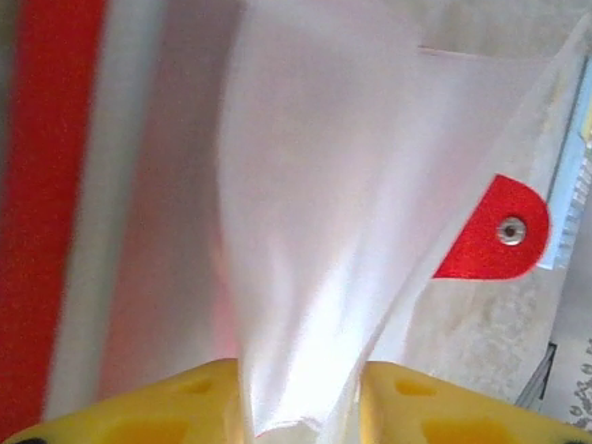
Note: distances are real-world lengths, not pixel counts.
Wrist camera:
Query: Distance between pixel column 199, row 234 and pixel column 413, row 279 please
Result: 97 mm
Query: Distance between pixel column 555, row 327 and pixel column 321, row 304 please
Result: 646 mm
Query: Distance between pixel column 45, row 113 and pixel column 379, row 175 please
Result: 97 mm
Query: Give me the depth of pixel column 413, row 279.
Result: 176 mm
